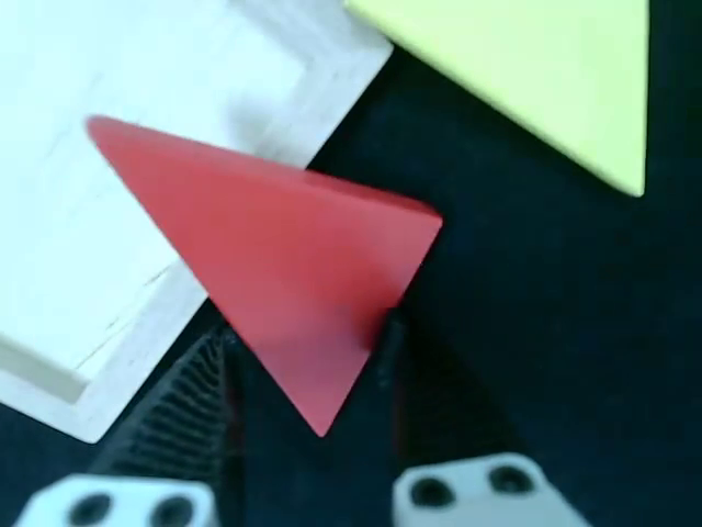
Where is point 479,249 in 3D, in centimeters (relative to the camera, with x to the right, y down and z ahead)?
(3.1, -0.1, 11.6)

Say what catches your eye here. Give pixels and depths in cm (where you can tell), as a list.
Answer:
- red triangle [274,264]
- yellow triangle [527,78]: 9.3 cm

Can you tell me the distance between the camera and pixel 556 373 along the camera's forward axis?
0.132 meters

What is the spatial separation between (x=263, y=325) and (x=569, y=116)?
77mm

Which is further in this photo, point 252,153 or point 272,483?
point 272,483

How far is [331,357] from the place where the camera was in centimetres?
12.1

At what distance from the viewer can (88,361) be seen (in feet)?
0.435

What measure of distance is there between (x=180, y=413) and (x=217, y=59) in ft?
0.221

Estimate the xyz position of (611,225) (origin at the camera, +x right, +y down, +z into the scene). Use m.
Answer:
(0.060, -0.007, 0.112)

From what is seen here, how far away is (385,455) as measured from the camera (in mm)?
147

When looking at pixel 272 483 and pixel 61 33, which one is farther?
pixel 272 483

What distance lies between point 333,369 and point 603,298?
0.068 m

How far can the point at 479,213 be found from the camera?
112mm

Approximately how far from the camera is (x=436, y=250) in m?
0.116

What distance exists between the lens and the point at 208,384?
98mm

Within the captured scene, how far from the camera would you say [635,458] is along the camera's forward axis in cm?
14.5

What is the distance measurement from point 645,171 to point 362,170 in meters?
0.060
